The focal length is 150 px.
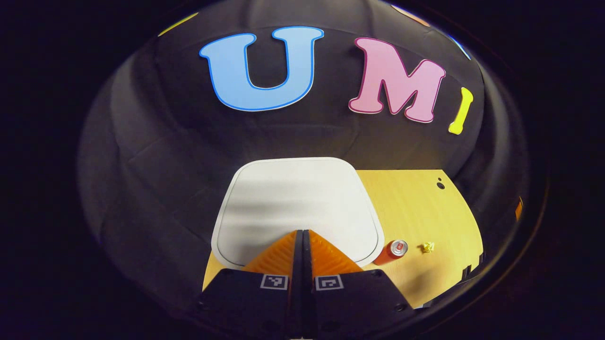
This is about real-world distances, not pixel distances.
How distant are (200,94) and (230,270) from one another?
508 millimetres

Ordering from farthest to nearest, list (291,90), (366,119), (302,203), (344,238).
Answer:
(366,119) > (291,90) > (302,203) > (344,238)

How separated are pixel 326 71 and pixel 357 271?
459 mm

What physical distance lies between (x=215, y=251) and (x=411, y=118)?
2.159 feet

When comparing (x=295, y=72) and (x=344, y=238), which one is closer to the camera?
(x=344, y=238)

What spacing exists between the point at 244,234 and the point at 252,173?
125 mm

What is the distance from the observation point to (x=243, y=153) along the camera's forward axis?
0.550 m

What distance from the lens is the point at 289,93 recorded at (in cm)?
36.8

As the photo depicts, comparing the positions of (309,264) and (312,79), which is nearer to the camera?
(309,264)

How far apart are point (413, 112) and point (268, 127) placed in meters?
0.512

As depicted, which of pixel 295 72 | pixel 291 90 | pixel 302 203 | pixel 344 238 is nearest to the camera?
pixel 344 238

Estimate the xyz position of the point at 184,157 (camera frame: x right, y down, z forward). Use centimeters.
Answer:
(-50.8, -8.1, 50.8)

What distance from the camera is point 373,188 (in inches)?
23.37

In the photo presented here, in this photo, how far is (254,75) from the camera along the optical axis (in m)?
0.313

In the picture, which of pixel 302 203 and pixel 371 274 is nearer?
pixel 371 274

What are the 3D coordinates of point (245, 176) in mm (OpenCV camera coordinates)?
(-97, 5, 248)

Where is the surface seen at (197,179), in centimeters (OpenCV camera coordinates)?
(-51.9, 2.9, 62.2)

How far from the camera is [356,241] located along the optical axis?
0.153 metres

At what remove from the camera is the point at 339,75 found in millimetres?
327

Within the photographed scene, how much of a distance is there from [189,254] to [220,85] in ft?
2.746

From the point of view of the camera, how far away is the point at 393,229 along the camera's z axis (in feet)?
1.434

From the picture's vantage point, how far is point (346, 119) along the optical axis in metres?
0.445

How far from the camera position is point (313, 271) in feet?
0.252
